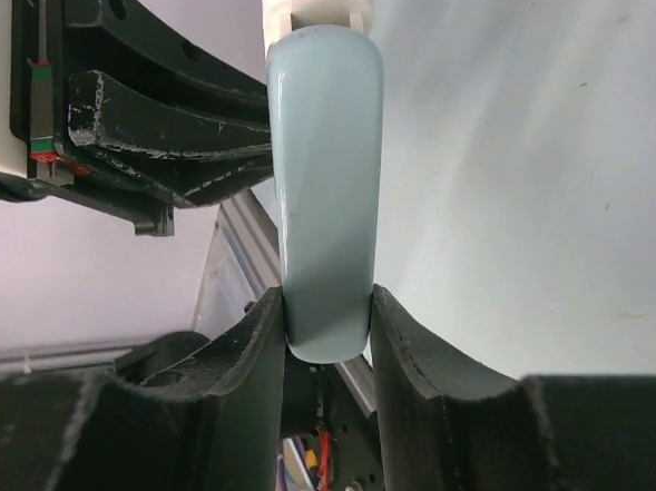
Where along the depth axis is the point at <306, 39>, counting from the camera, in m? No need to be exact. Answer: 0.10 metres
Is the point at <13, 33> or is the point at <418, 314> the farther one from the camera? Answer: the point at <418, 314>
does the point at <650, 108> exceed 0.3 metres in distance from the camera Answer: no
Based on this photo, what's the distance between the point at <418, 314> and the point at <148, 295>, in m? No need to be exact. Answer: 0.45 metres
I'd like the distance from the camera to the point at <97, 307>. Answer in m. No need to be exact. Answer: 0.58 metres
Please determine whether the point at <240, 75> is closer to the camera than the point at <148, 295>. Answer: yes
